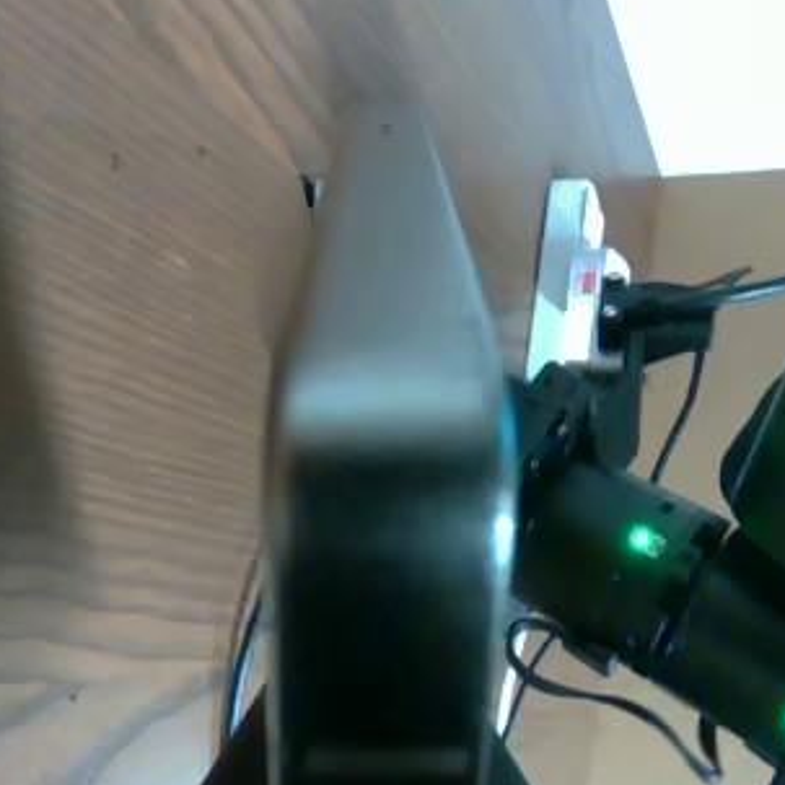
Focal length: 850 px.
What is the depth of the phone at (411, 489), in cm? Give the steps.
Physical size ≈ 1.5 cm
Edges: (271, 482), (515, 495)
Size in pixels = √((515 − 271)² + (495 − 482)²) = 244 px
Distance from the camera = focal length × physical size ÷ size in pixels = 850 × 1.5 ÷ 244 = 5.2 cm
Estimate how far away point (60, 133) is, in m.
0.212
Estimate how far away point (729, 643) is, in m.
0.225
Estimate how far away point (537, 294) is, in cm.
59.1
